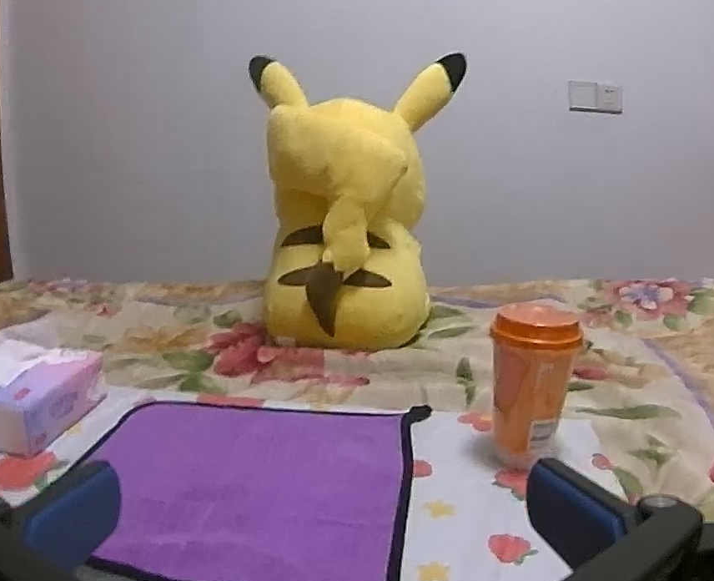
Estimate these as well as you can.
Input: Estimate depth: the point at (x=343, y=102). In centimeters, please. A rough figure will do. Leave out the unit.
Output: 89
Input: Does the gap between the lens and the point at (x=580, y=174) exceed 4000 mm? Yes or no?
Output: No.
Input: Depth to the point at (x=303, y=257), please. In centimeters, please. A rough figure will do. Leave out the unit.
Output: 86
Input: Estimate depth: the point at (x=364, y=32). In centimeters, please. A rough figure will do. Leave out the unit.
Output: 174
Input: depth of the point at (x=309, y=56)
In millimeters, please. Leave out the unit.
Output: 1776
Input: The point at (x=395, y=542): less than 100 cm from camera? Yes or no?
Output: Yes.
